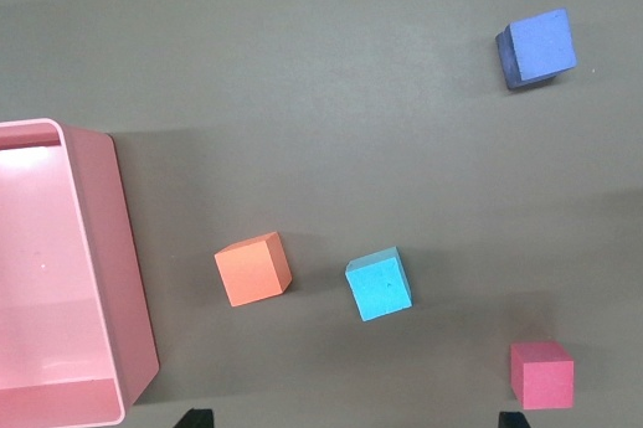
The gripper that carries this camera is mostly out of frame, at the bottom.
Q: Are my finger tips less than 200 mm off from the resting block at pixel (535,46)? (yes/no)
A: no
